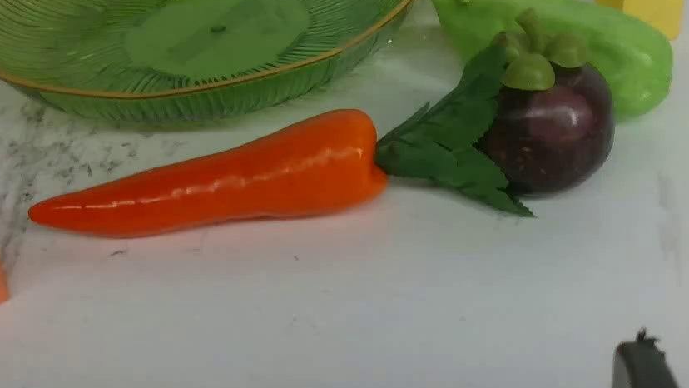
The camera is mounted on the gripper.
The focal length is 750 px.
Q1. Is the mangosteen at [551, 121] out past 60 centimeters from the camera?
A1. Nope.

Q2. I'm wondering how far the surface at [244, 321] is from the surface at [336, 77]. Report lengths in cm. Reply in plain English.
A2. About 14.4 centimeters.

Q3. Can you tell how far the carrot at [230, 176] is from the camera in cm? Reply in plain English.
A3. I'd say 31.0 centimeters.

